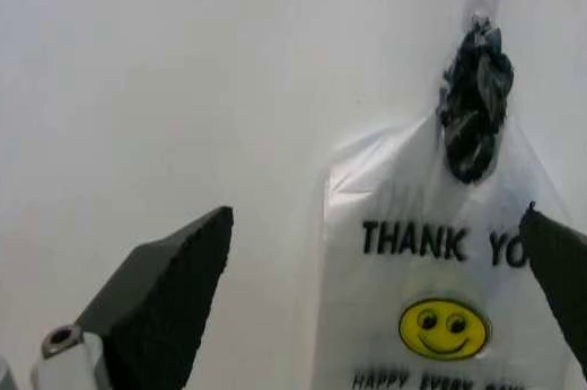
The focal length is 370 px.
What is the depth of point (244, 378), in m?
0.45
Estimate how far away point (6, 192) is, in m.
0.36
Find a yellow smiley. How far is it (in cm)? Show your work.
Pixel: (440, 329)
Edge pixels: (400, 329), (488, 329)
Size in the image = 488 - 400 = 88 px
True size ≈ 10.9 cm
Distance = focal length × true size / size in the image = 370 × 10.9 / 88 = 45.8 cm
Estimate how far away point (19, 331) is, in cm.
39.0
